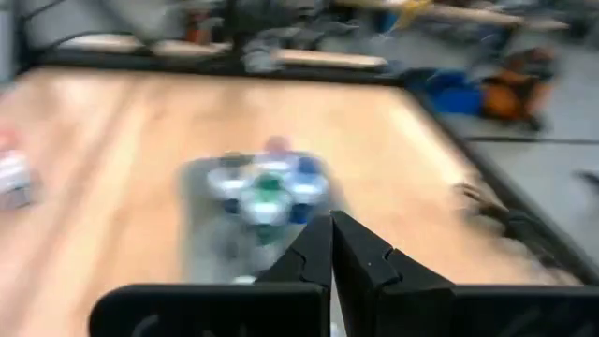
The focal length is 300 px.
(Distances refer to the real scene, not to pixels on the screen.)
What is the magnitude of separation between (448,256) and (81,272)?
37.4 centimetres

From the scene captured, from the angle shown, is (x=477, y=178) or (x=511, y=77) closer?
(x=477, y=178)

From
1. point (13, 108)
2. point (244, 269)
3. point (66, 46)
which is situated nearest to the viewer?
point (244, 269)

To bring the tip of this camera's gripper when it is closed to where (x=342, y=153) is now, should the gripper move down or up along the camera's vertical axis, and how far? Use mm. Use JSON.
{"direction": "up", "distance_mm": 45}

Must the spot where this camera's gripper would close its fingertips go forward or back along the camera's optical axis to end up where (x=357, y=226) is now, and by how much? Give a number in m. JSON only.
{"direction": "back", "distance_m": 0.021}

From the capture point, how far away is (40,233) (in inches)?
11.68

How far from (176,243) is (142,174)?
12.2 centimetres

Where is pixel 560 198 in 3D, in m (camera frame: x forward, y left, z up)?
(1.858, -1.605, -0.178)

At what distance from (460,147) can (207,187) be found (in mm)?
432

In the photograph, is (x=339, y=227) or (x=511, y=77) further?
(x=511, y=77)

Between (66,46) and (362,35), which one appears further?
(362,35)

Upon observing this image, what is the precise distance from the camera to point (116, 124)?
455 mm

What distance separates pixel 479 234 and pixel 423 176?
0.114 meters

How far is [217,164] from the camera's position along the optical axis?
293mm

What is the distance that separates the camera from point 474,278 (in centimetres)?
32.4

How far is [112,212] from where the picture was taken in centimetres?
32.8

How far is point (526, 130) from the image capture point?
253.6 cm

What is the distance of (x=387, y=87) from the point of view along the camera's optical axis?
0.709 m

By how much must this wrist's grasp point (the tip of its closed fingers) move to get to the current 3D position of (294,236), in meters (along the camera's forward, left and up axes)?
(0.159, 0.016, -0.040)

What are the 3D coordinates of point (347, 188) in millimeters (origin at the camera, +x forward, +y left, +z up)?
(412, -64, -25)

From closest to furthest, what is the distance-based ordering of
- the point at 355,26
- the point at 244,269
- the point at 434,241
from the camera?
the point at 244,269 < the point at 434,241 < the point at 355,26

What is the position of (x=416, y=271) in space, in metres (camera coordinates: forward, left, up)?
(0.062, -0.024, -0.021)

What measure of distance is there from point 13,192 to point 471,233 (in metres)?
0.520

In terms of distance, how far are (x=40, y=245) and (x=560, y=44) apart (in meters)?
5.847

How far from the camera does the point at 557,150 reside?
2.339 metres

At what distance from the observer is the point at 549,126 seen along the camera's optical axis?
2656 millimetres

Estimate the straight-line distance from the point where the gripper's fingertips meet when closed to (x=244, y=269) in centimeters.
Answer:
21.1
